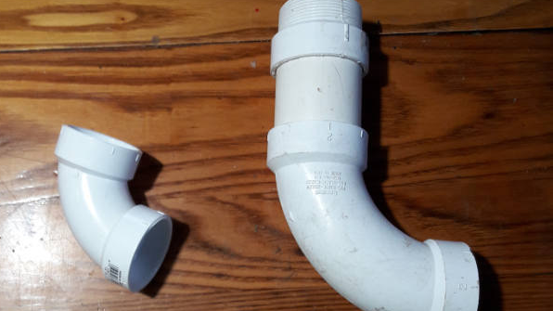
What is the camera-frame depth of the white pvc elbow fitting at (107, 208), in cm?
46.9
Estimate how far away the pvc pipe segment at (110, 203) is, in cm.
46.9
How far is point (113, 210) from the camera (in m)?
0.44
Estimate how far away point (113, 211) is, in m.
0.44
